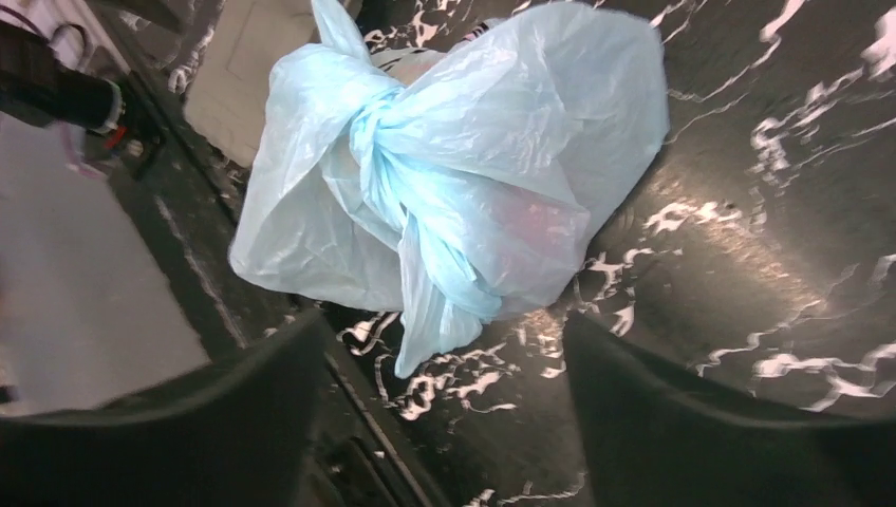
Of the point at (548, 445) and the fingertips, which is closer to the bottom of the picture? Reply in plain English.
The point at (548, 445) is nearer the bottom of the picture than the fingertips.
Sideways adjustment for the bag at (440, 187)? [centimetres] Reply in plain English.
The side offset from the fingertips to the bag at (440, 187) works out to 0.1 cm left.
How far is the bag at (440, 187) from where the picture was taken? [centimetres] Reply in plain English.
From the lens, the bag at (440, 187) is about 21.2 cm away.
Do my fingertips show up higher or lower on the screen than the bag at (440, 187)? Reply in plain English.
In the picture, the fingertips appear lower than the bag at (440, 187).
